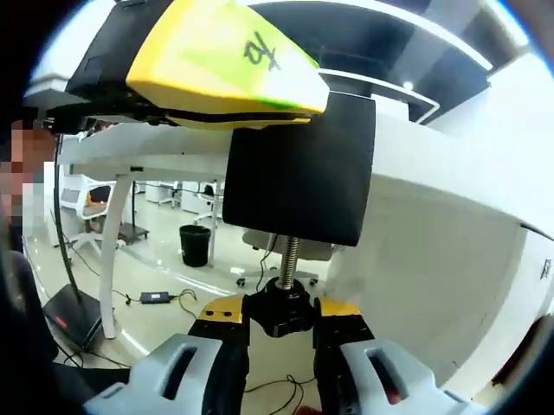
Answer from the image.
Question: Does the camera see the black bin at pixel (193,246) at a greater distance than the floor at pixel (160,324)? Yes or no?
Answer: Yes.

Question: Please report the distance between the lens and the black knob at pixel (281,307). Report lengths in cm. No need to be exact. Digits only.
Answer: 9

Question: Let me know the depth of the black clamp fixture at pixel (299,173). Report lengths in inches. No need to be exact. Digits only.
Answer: 2

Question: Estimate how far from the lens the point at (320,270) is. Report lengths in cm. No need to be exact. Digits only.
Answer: 156

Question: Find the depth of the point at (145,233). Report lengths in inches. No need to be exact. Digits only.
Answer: 61

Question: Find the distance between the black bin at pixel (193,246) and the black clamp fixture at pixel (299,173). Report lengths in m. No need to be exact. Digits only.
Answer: 1.43

